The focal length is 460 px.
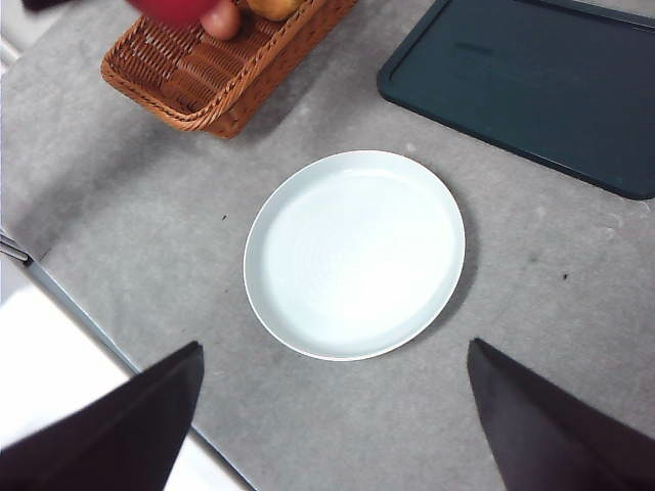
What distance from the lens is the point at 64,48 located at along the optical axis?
2.145 feet

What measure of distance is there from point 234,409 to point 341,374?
9.0 cm

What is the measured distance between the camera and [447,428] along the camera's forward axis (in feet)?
1.034

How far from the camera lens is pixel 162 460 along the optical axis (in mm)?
100

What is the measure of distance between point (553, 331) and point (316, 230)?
7.92 inches

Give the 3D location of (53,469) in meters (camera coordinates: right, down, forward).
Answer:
(-0.042, 0.034, 0.069)

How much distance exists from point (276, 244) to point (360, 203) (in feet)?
0.274

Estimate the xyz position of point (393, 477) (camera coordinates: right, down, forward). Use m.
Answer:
(0.039, 0.157, 0.313)

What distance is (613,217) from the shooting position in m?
0.340

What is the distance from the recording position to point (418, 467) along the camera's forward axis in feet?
1.020

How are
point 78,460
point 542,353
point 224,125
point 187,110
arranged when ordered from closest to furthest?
point 78,460, point 542,353, point 224,125, point 187,110

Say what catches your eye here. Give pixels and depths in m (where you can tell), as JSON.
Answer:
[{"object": "tomato", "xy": [176, 10]}, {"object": "plate", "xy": [354, 254], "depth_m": 0.387}, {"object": "basket", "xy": [220, 56], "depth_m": 0.533}]

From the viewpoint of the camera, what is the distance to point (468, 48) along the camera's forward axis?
43.9 cm

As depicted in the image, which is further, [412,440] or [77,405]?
[77,405]

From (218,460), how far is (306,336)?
11.3 cm

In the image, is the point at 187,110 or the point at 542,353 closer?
the point at 542,353

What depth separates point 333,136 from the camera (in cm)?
44.9

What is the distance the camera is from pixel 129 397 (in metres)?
0.091
